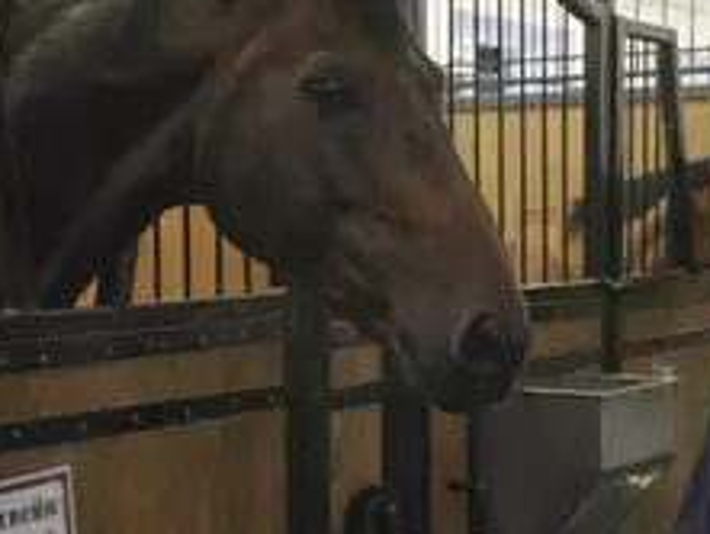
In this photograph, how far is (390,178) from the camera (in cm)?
185

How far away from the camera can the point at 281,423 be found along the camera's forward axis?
7.54ft

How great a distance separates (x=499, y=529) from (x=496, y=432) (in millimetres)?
166

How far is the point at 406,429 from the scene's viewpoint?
2.50 metres

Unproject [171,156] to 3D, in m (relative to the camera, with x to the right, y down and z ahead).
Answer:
(-0.22, -0.13, 1.91)

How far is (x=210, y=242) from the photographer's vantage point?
3.76 metres

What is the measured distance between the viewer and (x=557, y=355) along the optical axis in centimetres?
306

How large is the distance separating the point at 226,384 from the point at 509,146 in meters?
3.33

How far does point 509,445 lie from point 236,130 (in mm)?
1068

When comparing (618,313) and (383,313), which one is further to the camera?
(618,313)

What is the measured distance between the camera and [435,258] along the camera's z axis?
1.85 metres

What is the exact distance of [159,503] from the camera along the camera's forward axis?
2050 mm

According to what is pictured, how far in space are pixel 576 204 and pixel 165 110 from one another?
1.89 meters

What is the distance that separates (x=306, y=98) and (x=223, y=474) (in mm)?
598

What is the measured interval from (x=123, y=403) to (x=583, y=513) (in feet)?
3.43

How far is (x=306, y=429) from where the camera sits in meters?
2.33

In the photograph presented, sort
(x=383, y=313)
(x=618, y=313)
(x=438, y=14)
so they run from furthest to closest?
1. (x=438, y=14)
2. (x=618, y=313)
3. (x=383, y=313)

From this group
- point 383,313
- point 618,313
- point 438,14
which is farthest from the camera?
point 438,14

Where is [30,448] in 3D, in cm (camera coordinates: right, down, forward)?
(-37, 21, 182)

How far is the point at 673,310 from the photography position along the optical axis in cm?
358

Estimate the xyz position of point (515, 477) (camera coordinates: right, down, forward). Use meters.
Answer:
(0.27, 0.35, 2.74)

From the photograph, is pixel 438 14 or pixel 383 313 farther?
pixel 438 14
